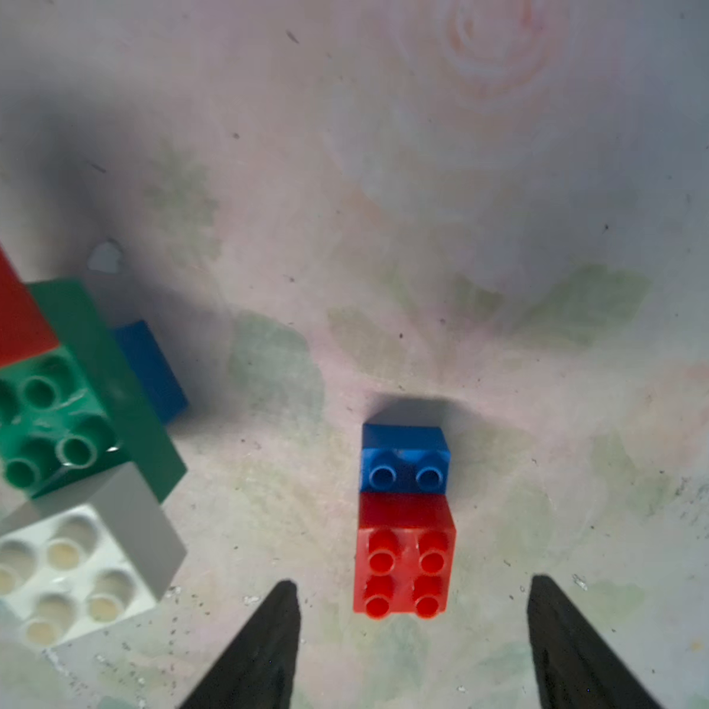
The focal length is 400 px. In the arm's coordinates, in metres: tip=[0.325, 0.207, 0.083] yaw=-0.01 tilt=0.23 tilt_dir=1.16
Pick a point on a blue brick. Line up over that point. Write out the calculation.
Blue brick: pixel (405, 461)
Going straight down, the gripper lands at: (391, 480)
Offset right in the image: about 0.004 m
Offset up in the image: about 0.006 m
Image right, in the arm's axes = (cos(yaw), sin(yaw)) = (cos(-0.01), sin(-0.01)) = (1.000, -0.010)
Image up, in the arm's axes = (-sin(yaw), cos(yaw)) = (0.010, 1.000)
Move = offset right * image right + offset up * image up = 0.004 * (1.000, -0.010) + 0.006 * (0.010, 1.000) = (0.004, 0.006) m
Goal = tip + move = (0.325, 0.207) + (0.004, 0.006) = (0.329, 0.213) m
Length of the move = sqrt(0.004^2 + 0.006^2) = 0.007 m
Lined up before the move (within 0.02 m)? 0.007 < 0.02, so yes
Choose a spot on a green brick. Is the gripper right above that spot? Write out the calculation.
Green brick: pixel (62, 415)
Going straight down, the gripper lands at: (391, 480)
Offset right in the image: about -0.089 m
Offset up in the image: about 0.034 m
Image right, in the arm's axes = (cos(yaw), sin(yaw)) = (cos(-0.01), sin(-0.01)) = (1.000, -0.010)
Image up, in the arm's axes = (-sin(yaw), cos(yaw)) = (0.010, 1.000)
Move = offset right * image right + offset up * image up = -0.089 * (1.000, -0.010) + 0.034 * (0.010, 1.000) = (-0.089, 0.035) m
Goal = tip + move = (0.325, 0.207) + (-0.089, 0.035) = (0.236, 0.242) m
Length of the move = sqrt((-0.089)^2 + 0.035^2) = 0.096 m
Lined up (within 0.02 m)? 0.096 >= 0.02, so no
